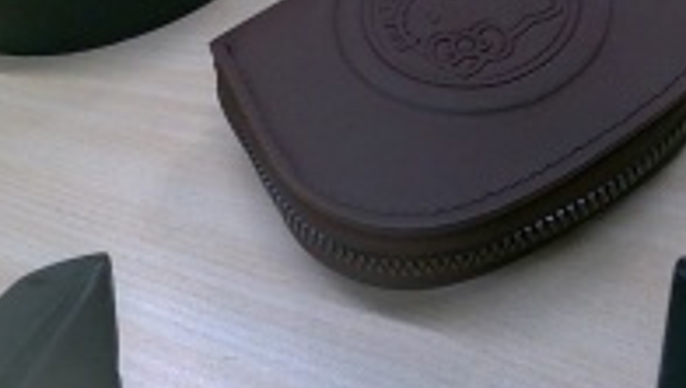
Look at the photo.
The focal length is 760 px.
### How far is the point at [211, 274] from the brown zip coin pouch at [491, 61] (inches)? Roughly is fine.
Around 3 in

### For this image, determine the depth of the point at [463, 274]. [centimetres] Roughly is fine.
Around 16 cm

